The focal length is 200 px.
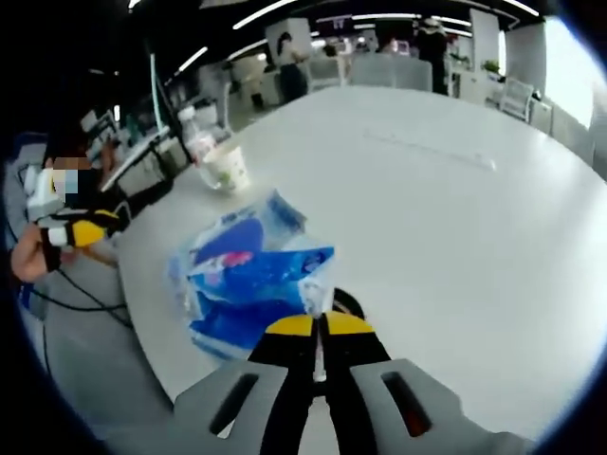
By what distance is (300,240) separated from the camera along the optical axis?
24.0 cm

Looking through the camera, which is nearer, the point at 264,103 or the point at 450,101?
the point at 450,101

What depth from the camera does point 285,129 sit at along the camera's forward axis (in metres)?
0.52

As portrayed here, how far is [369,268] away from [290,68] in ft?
11.70

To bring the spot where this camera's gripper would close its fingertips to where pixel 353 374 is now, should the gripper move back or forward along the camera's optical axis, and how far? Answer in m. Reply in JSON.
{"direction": "back", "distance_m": 0.077}

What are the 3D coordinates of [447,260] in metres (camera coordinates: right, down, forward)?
(0.146, 0.041, 0.181)

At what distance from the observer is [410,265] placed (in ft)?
0.62

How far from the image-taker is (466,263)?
0.17 meters

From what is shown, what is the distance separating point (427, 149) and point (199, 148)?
0.42 m

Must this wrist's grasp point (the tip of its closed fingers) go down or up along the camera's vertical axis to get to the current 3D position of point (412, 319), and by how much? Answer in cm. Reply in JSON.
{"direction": "down", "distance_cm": 3.3}

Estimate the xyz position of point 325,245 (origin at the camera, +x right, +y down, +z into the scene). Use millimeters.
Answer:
(15, 27, 229)

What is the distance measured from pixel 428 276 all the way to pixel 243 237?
0.22m

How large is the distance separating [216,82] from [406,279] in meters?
5.06

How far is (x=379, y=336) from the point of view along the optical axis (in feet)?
0.49

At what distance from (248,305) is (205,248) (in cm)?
15.8

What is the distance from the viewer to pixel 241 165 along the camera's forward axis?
1.043ft

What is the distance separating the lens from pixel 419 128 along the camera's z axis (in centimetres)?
39.0

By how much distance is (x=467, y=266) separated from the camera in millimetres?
168

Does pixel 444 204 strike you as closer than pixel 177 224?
Yes

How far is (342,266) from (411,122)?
0.43m

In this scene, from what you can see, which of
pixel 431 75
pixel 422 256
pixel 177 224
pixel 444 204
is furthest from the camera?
pixel 431 75

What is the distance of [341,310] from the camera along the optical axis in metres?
0.17

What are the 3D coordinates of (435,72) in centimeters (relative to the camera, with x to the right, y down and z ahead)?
(155.7, -189.7, 164.2)

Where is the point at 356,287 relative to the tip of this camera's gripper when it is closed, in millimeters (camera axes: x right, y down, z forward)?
(32, 9, 60)

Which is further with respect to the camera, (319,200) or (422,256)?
(319,200)

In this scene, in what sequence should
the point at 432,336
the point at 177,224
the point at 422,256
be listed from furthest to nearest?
the point at 177,224, the point at 422,256, the point at 432,336

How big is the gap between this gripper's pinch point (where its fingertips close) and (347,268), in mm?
81
